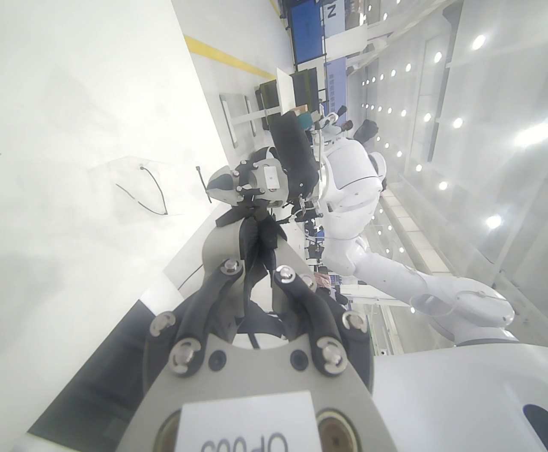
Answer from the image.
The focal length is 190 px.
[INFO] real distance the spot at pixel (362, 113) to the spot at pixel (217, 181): 7.31m
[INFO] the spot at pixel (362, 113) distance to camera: 5.94m
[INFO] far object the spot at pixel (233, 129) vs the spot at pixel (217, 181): the spot at pixel (233, 129)
